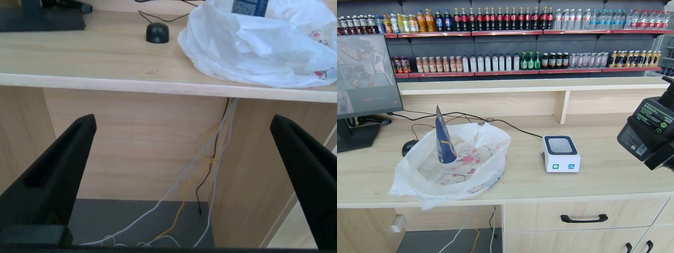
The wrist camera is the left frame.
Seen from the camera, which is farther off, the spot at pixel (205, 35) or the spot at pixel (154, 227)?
the spot at pixel (154, 227)
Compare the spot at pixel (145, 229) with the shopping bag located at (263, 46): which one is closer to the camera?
the shopping bag located at (263, 46)
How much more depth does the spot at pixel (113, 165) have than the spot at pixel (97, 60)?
0.680 m
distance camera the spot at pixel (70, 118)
0.895 m
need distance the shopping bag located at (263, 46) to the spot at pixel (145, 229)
1.035 m
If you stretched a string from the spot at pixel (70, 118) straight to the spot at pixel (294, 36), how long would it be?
0.837 m
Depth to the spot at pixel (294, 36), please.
0.251 m
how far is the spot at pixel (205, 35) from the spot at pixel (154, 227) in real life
0.981 m
